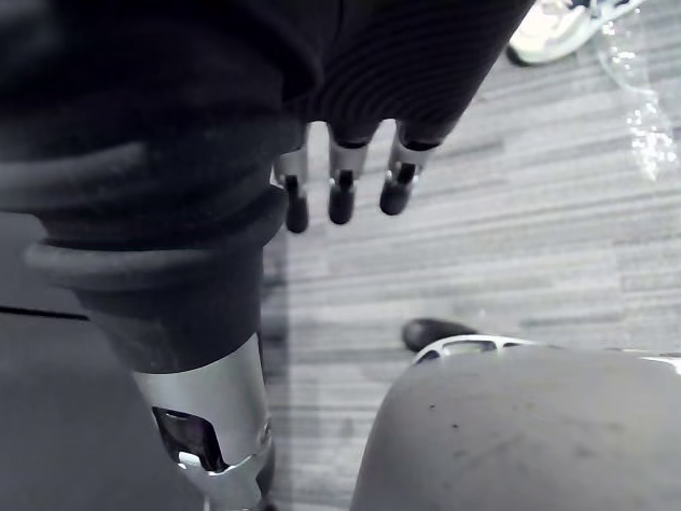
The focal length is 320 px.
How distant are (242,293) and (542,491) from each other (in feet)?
0.365

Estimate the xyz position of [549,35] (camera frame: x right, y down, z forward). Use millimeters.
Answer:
(365, -386, 588)

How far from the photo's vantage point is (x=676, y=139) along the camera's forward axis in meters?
0.515

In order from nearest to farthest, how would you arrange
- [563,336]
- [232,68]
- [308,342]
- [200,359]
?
[232,68] → [200,359] → [563,336] → [308,342]

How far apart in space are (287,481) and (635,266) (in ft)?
2.216

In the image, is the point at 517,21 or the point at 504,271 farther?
the point at 504,271

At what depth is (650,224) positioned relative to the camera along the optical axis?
1.642 feet

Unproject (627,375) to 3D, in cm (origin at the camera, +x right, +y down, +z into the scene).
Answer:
(9.6, 4.0, 10.9)

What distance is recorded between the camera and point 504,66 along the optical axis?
0.614m

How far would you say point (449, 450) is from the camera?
85mm

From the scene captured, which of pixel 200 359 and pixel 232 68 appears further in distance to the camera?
pixel 200 359

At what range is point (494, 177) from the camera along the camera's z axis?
579mm

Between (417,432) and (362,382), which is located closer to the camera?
(417,432)

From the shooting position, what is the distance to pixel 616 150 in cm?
53.6

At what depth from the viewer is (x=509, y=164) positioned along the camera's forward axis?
1.891 feet

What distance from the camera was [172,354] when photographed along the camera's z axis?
0.061 m

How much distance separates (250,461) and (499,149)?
635 millimetres

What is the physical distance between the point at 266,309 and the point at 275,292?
40 millimetres

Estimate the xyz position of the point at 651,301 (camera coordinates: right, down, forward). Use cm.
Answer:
(45.4, 6.7, 48.0)

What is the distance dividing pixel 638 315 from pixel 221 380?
2.039ft

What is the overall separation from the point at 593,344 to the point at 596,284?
91 mm

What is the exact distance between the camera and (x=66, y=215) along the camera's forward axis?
0.045m

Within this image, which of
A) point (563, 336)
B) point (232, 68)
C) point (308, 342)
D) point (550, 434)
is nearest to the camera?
point (232, 68)
